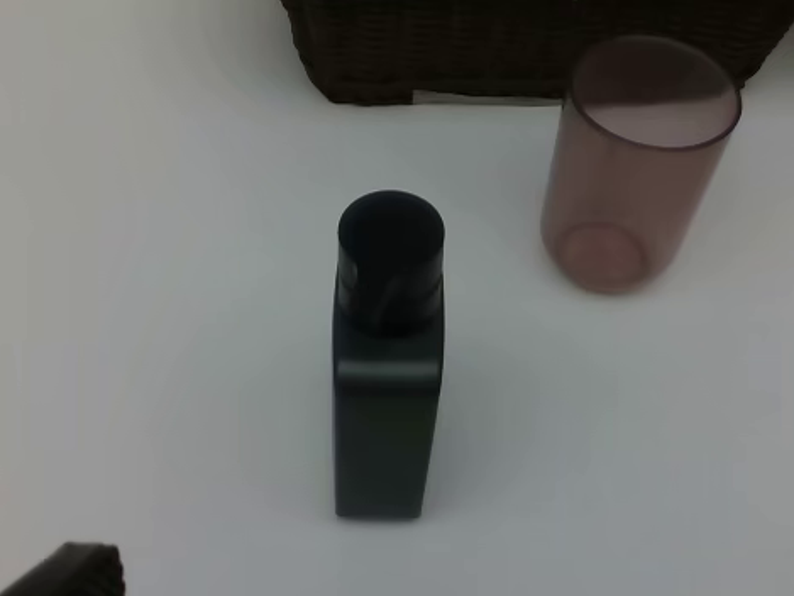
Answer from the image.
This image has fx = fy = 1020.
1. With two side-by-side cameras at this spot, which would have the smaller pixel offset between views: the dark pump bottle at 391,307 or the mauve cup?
the mauve cup
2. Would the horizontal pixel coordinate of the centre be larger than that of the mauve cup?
no
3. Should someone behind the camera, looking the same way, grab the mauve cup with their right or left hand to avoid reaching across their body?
right
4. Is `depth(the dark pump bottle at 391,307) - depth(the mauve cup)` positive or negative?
negative
